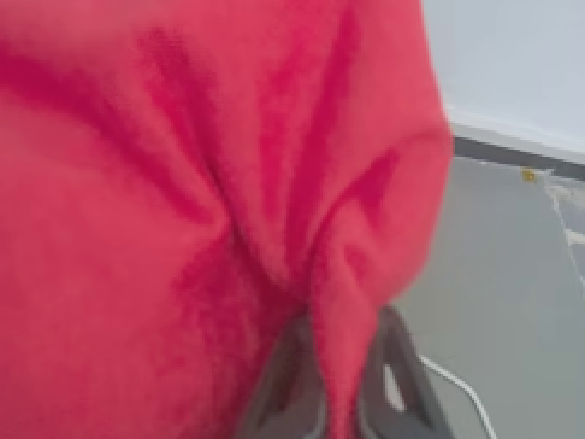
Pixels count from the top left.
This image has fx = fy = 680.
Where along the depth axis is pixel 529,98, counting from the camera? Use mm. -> approximately 677 mm
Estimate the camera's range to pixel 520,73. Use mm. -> approximately 640 mm
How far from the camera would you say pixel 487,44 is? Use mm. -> approximately 598 mm
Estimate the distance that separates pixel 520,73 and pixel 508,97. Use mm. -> approximately 32 mm
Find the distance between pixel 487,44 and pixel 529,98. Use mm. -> approximately 107 mm
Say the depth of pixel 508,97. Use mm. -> approximately 667 mm
